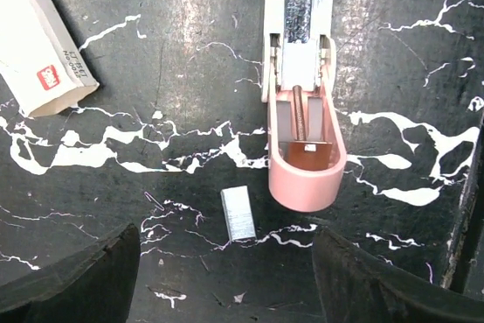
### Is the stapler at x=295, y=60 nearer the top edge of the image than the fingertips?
Yes.

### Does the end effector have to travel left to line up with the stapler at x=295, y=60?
No

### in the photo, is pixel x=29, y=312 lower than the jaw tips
Yes.

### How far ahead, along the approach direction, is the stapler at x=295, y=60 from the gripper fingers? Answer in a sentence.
Along the gripper's pointing direction, the stapler at x=295, y=60 lies ahead of the fingertips by 2.0 in.

